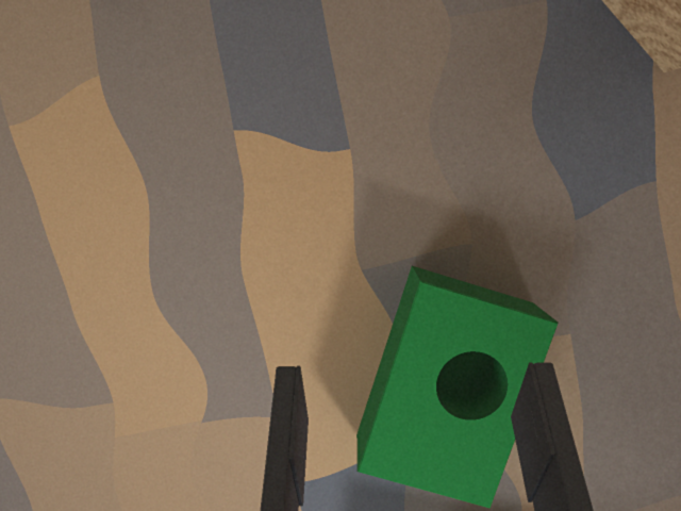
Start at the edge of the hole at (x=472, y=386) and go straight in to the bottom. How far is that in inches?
0.8
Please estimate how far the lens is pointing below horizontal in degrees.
81
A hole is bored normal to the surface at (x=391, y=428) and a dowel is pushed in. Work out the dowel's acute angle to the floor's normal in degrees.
0
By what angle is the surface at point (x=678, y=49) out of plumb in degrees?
0
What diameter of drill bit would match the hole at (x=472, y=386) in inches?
1.0
